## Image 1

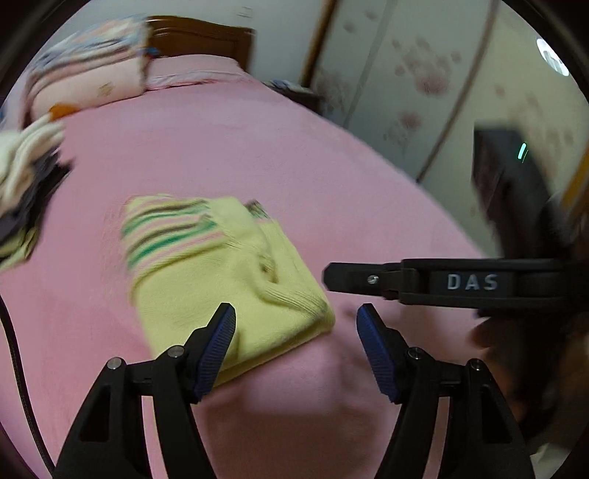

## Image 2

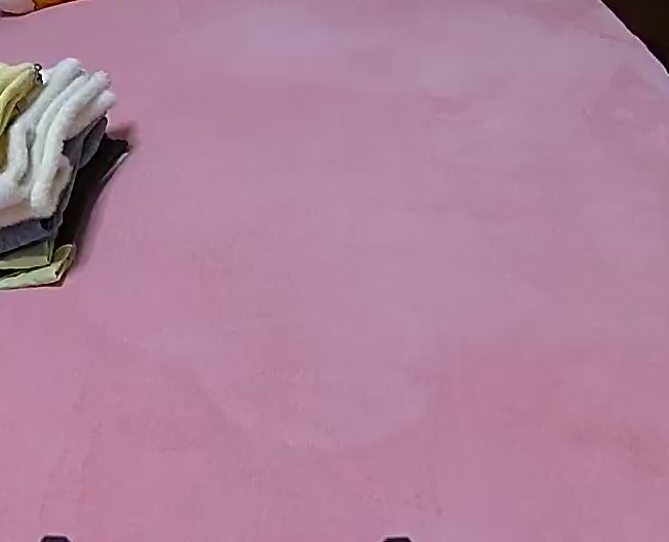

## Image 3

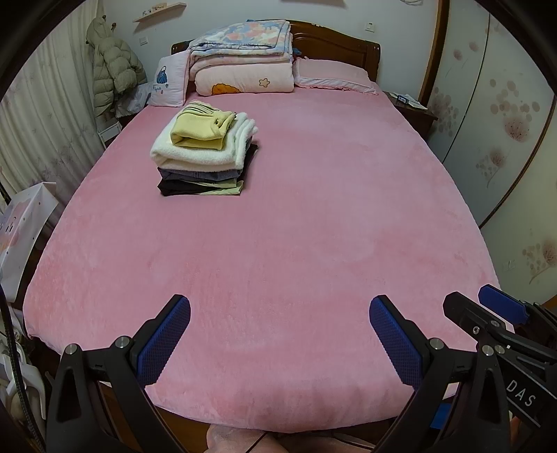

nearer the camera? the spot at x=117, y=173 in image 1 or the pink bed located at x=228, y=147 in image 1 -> the spot at x=117, y=173 in image 1
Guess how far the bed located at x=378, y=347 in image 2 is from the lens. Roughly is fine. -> 56 centimeters
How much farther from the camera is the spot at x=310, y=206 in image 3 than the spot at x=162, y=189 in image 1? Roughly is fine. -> 28 centimeters
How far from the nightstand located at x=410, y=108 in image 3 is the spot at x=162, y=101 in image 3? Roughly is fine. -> 192 centimeters
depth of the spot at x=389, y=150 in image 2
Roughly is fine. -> 77 centimeters
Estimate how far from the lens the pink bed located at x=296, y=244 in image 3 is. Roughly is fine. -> 54 centimeters
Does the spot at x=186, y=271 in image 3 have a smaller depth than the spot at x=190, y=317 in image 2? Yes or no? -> yes
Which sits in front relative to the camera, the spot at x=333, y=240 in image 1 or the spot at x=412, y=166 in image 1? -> the spot at x=333, y=240 in image 1
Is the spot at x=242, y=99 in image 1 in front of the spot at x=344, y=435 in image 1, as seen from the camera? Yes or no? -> no
